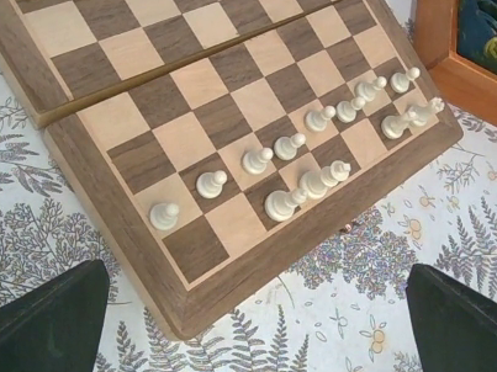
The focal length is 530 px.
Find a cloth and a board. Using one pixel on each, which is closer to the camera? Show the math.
Cloth: at (495, 24), depth ≈ 42.9 cm
Board: at (175, 128), depth ≈ 32.5 cm
Depths: 32.5 < 42.9
Closer: board
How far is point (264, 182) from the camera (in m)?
0.343
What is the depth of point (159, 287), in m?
0.297
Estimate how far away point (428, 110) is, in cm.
39.5
